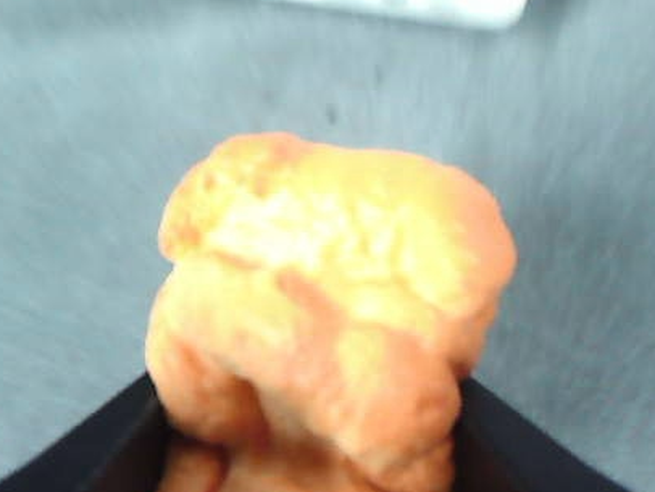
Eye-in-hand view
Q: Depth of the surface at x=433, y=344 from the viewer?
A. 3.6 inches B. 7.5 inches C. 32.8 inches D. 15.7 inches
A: A. 3.6 inches
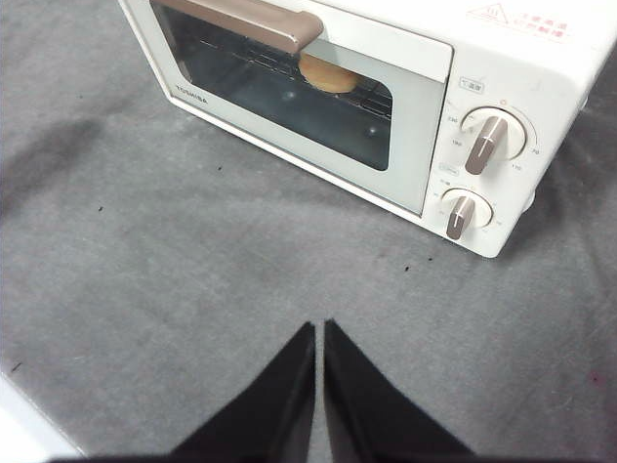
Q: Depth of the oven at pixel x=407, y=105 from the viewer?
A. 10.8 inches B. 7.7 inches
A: A. 10.8 inches
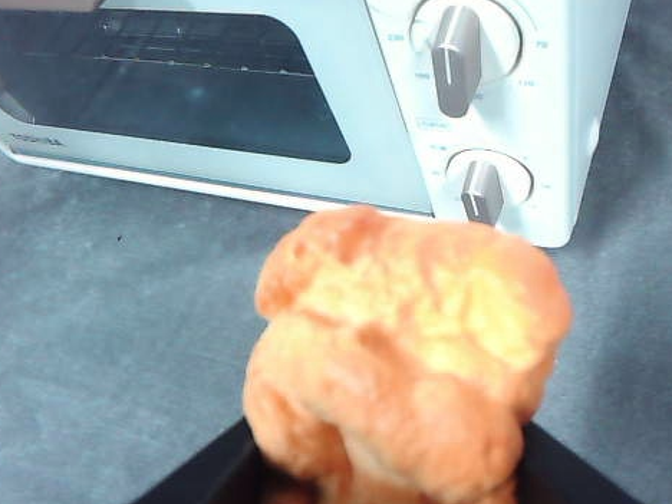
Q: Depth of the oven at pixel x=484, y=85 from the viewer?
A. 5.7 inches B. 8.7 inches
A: B. 8.7 inches
